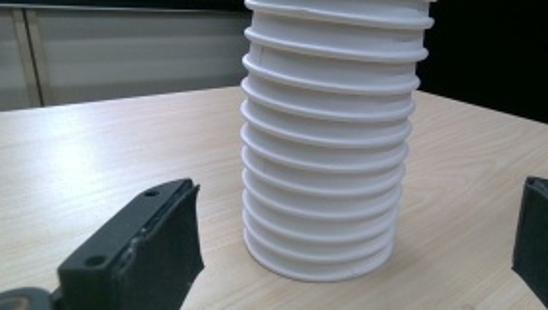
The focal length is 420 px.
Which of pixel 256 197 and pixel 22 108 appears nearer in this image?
pixel 256 197

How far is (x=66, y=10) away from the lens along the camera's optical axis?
146.3cm

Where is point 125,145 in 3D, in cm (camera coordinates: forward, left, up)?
(37.2, 12.5, 0.8)

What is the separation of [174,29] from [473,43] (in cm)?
125.8

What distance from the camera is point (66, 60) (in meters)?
1.506

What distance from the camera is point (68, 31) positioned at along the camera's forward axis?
1484 millimetres

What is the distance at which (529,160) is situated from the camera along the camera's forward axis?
381 millimetres

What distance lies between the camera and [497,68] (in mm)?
677

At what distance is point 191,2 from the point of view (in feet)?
5.557

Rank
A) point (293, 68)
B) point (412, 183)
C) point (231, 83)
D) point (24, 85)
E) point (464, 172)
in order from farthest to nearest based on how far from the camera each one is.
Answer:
point (231, 83) → point (24, 85) → point (464, 172) → point (412, 183) → point (293, 68)

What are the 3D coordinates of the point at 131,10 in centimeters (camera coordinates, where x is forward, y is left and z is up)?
(157.8, 50.4, 51.5)

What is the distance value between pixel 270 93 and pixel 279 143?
0.023m

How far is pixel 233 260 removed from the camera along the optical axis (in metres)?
0.221

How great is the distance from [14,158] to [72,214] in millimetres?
110

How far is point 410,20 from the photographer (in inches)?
6.64

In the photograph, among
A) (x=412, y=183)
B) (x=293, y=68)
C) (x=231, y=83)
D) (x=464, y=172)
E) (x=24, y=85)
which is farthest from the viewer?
(x=231, y=83)

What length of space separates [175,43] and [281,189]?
1.619 metres

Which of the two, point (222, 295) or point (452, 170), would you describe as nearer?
point (222, 295)

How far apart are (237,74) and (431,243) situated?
1745mm

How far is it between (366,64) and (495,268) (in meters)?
0.140

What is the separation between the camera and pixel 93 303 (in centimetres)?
6.3

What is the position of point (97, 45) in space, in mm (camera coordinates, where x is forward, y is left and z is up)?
(1546, 612, 381)
